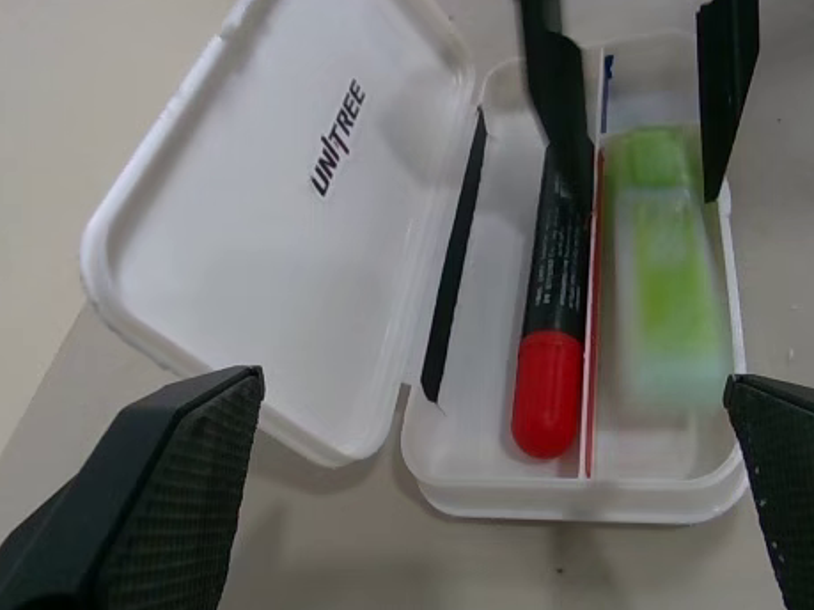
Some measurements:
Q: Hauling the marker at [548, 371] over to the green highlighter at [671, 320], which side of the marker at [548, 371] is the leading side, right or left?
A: right
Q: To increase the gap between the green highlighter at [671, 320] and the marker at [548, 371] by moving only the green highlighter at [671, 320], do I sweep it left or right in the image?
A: right
